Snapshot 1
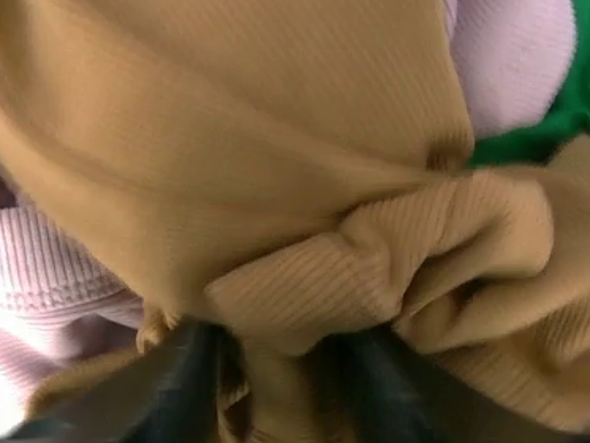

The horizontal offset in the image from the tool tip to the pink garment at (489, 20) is five centimetres right.
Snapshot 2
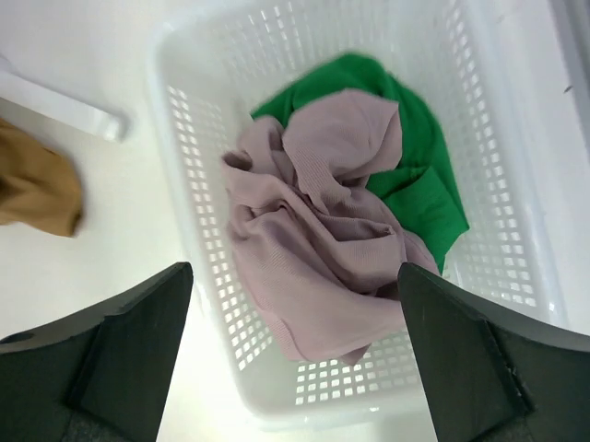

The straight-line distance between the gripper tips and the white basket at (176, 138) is twenty centimetres.
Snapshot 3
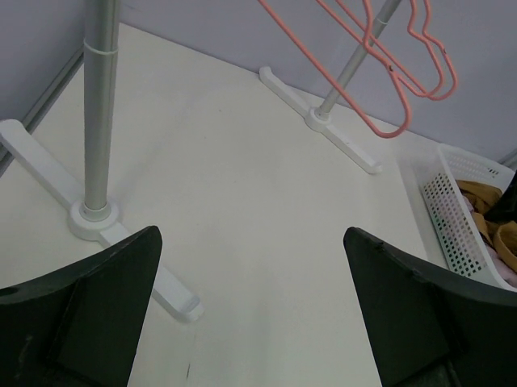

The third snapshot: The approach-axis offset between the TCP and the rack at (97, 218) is fifteen centimetres.
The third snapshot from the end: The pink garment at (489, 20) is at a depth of thirteen centimetres.
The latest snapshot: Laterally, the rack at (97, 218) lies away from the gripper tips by twenty centimetres left.
